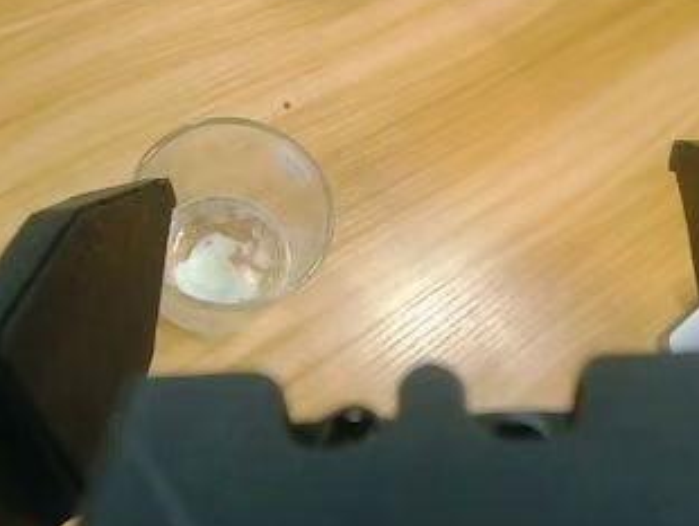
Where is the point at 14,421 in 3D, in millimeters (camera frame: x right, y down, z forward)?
(-39, 18, 83)

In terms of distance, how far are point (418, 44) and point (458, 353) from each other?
0.177 m

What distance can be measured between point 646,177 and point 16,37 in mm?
348

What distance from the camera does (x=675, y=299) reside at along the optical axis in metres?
0.377

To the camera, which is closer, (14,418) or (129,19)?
(14,418)

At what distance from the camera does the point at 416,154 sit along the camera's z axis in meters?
0.360

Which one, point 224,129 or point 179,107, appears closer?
point 224,129

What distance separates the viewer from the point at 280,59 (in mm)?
354

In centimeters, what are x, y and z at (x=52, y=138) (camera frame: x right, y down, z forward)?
(-13.4, -5.7, 31.6)

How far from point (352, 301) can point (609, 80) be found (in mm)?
224

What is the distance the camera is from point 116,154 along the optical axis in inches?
12.66

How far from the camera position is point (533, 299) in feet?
1.164

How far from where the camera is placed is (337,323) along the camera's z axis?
1.068ft

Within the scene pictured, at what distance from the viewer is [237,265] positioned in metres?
0.321

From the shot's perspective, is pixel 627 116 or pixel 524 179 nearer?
pixel 524 179

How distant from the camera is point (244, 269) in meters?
0.322

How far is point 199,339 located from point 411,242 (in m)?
0.115
